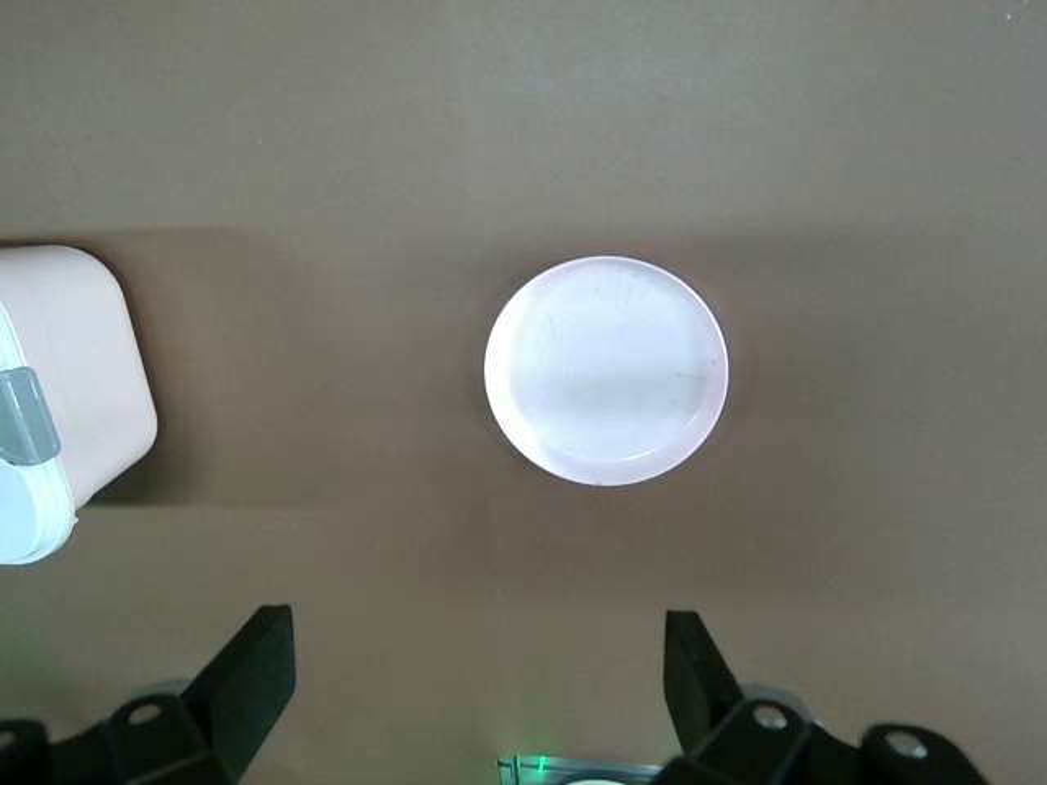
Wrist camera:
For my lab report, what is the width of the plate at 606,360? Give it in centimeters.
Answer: 18.5 centimeters
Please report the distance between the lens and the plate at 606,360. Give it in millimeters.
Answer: 494 millimeters
